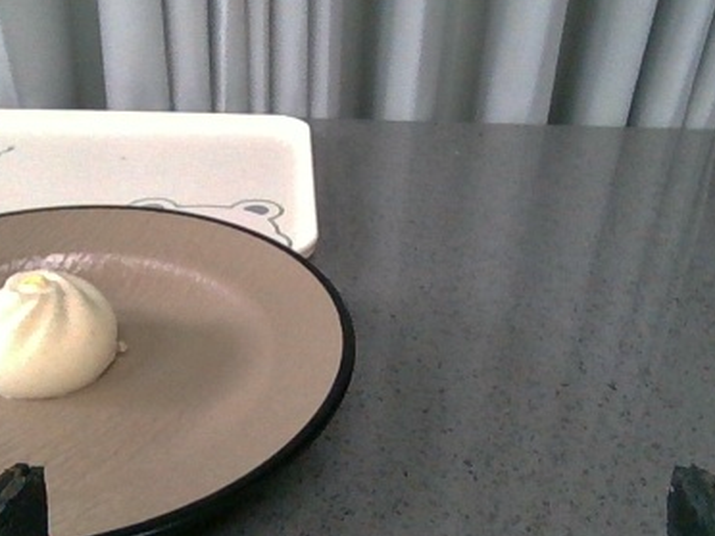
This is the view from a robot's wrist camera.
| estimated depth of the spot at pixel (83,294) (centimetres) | 28.1 |
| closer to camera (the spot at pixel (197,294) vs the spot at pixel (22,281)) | spot at pixel (22,281) |
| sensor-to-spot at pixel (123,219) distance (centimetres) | 36.2 |
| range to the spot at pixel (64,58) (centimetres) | 69.8 |
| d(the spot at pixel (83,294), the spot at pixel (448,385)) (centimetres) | 16.2 |
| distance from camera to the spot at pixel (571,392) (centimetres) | 34.4 |
